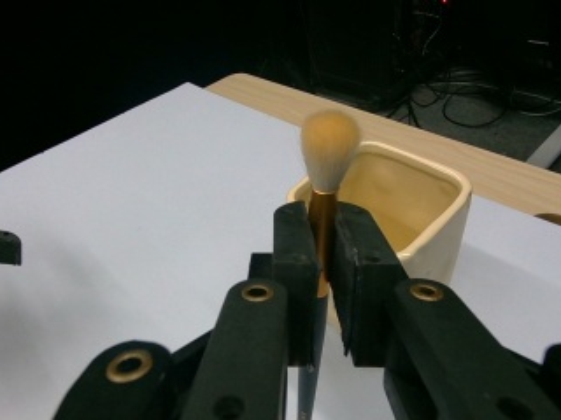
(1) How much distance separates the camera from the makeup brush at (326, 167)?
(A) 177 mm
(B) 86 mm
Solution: B
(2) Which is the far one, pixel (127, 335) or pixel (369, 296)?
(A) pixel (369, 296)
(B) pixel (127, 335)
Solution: B
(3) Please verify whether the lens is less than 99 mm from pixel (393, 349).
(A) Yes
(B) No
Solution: A
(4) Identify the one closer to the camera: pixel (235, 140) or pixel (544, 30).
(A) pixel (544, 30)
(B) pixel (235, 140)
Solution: B
